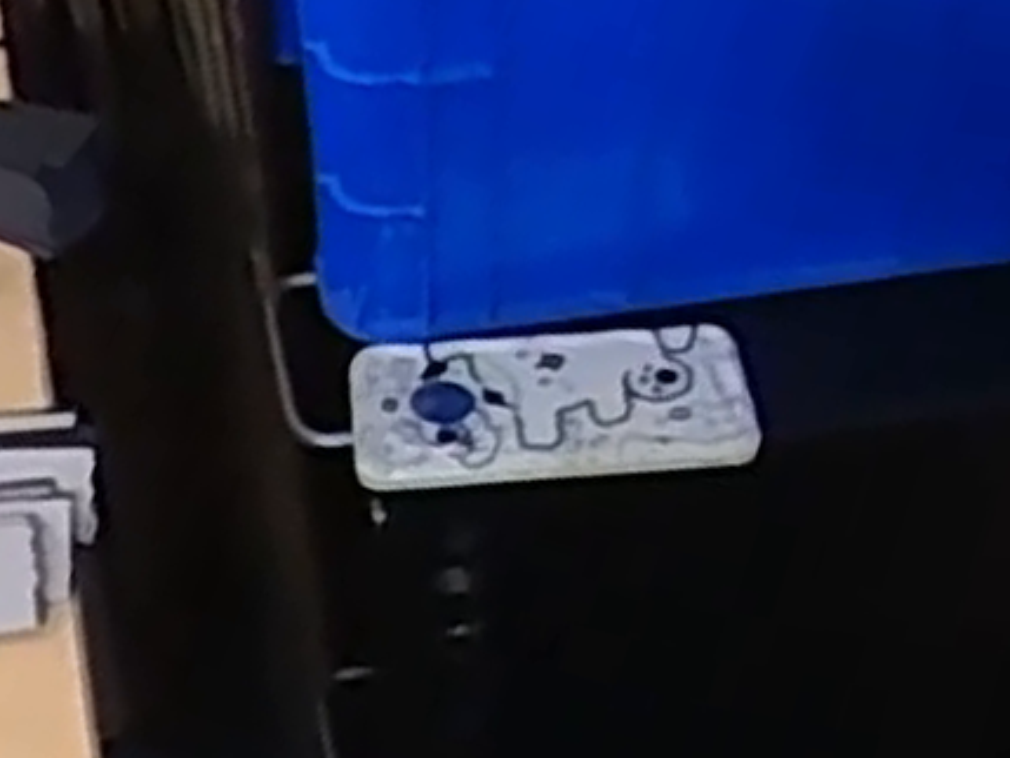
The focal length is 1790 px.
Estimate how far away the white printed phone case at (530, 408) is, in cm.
75.7
